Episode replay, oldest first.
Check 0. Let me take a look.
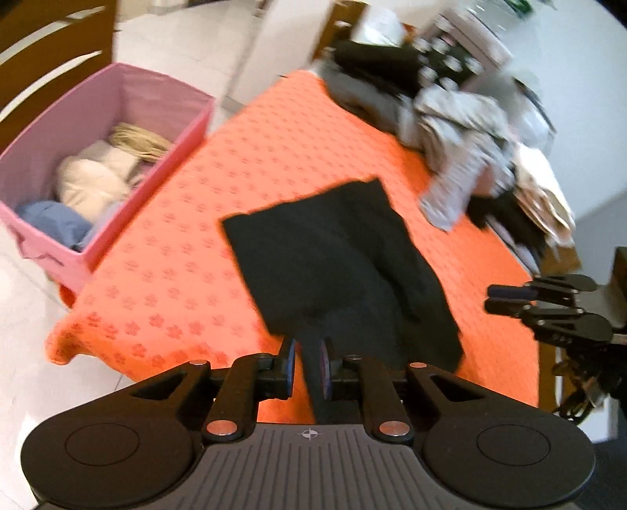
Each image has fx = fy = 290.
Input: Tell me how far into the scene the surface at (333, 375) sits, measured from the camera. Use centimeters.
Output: 9.7 cm.
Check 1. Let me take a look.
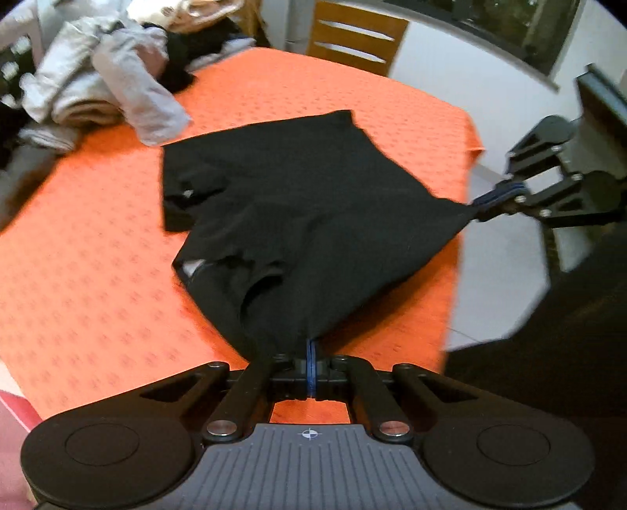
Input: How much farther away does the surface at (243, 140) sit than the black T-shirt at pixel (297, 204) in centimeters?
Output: 5.4 cm.
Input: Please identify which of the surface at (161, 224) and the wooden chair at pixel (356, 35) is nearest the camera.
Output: The surface at (161, 224).
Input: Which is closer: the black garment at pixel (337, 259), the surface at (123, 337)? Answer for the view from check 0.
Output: The surface at (123, 337).
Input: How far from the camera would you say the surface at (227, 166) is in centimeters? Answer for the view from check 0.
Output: 29.8 cm.
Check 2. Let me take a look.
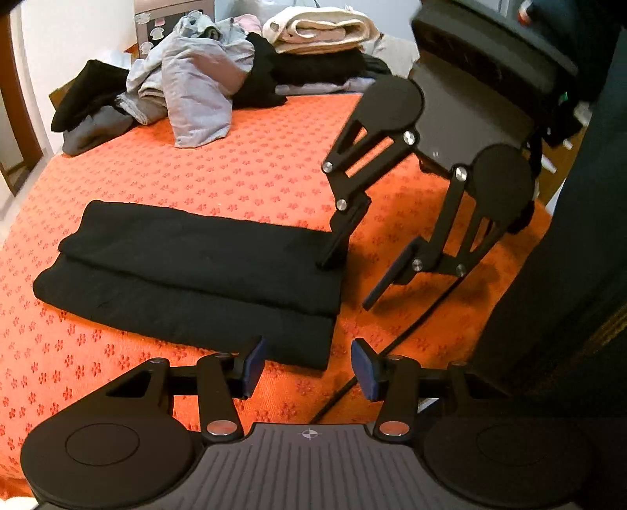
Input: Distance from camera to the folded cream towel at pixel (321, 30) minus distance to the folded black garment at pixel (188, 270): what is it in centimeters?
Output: 22.7 cm.
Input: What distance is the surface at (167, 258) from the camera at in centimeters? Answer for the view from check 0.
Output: 22.9 cm.
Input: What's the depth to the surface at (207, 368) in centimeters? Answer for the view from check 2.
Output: 9.0 cm.
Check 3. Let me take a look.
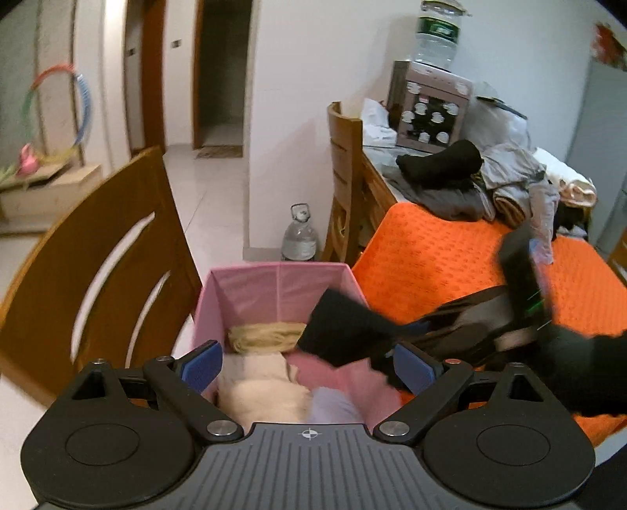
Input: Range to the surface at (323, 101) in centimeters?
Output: 112.9 cm.
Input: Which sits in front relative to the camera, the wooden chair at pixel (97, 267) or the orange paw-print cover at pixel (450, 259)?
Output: The wooden chair.
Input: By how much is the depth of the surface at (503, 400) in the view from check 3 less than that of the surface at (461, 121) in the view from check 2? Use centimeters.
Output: 8.1 cm.
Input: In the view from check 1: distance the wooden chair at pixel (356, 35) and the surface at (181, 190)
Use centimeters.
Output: 116.7 cm.
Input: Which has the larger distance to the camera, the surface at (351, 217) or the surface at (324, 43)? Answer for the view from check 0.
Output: The surface at (324, 43).
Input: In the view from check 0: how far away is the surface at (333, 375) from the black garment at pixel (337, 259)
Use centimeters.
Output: 22.0 cm.
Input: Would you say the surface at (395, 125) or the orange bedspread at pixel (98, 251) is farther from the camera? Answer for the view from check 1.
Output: The surface at (395, 125).
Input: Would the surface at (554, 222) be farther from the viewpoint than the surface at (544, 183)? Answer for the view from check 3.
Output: Yes.
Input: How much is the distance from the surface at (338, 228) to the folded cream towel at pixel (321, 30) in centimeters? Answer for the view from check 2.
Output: 51.2 cm.
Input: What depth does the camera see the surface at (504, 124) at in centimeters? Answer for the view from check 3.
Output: 83.8 cm.
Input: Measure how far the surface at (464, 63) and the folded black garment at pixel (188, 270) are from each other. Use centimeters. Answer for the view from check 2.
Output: 23.5 cm.
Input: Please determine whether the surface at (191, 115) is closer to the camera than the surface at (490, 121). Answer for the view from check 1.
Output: Yes.
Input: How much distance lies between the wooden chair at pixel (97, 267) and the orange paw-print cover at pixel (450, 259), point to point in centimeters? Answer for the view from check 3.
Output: 54.5 cm.
